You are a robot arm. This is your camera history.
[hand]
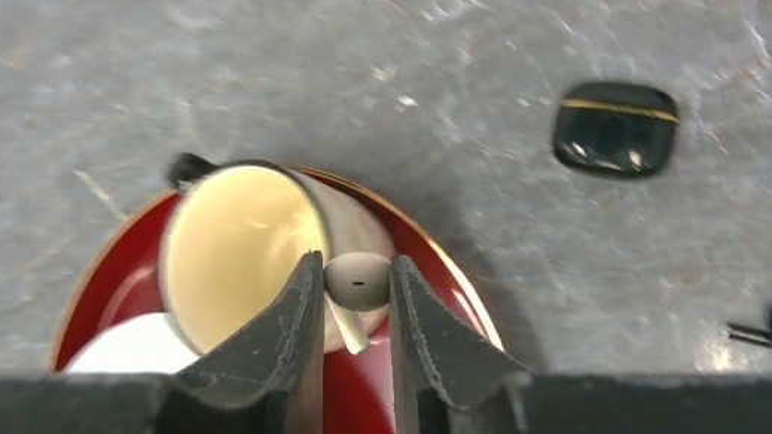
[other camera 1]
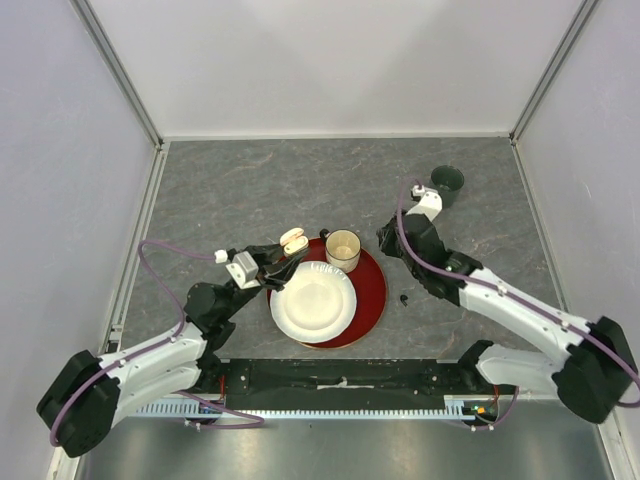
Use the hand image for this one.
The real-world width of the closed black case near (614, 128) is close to 5 cm.
